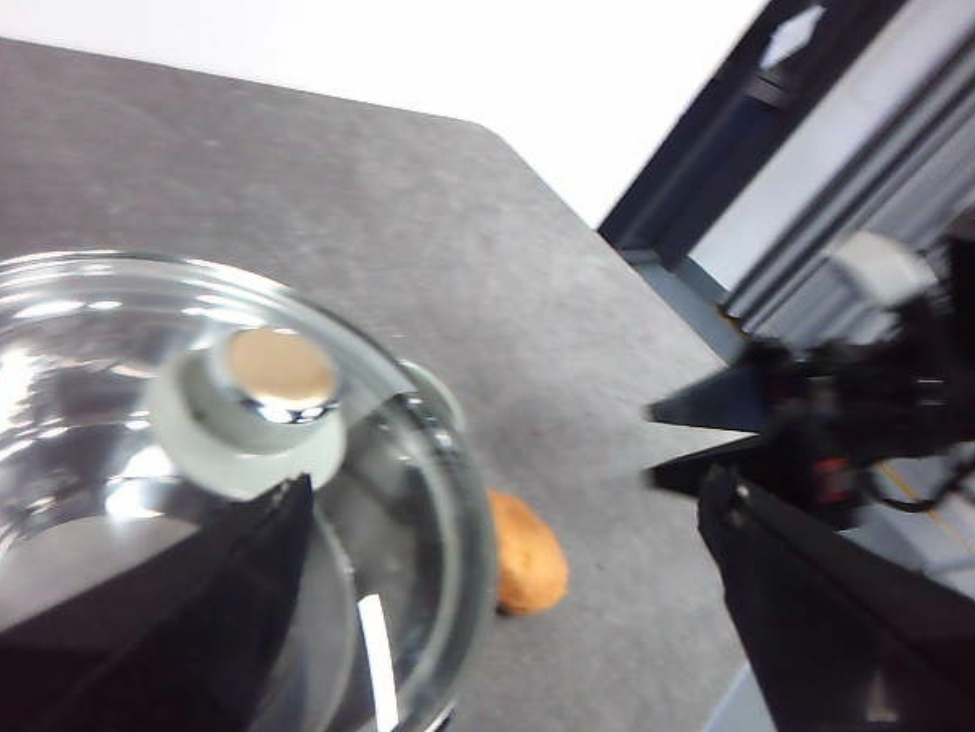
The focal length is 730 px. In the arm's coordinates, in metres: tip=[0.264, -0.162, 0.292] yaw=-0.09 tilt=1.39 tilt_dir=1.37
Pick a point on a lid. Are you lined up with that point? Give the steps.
Lid: pixel (224, 492)
Where the gripper would land if it went straight down: below the picture
Offset right in the picture ≈ -0.043 m
Offset up in the picture ≈ 0.079 m
Picture right, in the arm's axes = (cos(yaw), sin(yaw)) = (cos(-0.09), sin(-0.09)) = (0.996, -0.090)
Picture up, in the arm's axes = (-sin(yaw), cos(yaw)) = (0.090, 0.996)
Move = offset right × picture right + offset up × picture up = -0.043 × (0.996, -0.090) + 0.079 × (0.090, 0.996) = (-0.036, 0.083) m
Goal = tip + move = (0.264, -0.162) + (-0.036, 0.083) = (0.228, -0.079) m
Length of the move = √((-0.036)² + 0.083²) = 0.090 m
Lined up (within 0.02 m)? 0.090 ≥ 0.02, so no
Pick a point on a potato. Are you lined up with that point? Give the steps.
Potato: pixel (529, 557)
Where the gripper would land if it went straight down: below the picture
Offset right in the picture ≈ 0.152 m
Offset up in the picture ≈ 0.233 m
Picture right, in the arm's axes = (cos(yaw), sin(yaw)) = (cos(-0.09), sin(-0.09)) = (0.996, -0.090)
Picture up, in the arm's axes = (-sin(yaw), cos(yaw)) = (0.090, 0.996)
Move = offset right × picture right + offset up × picture up = 0.152 × (0.996, -0.090) + 0.233 × (0.090, 0.996) = (0.172, 0.218) m
Goal = tip + move = (0.264, -0.162) + (0.172, 0.218) = (0.436, 0.056) m
Length of the move = √(0.172² + 0.218²) = 0.278 m
Lined up (within 0.02 m)? 0.278 ≥ 0.02, so no
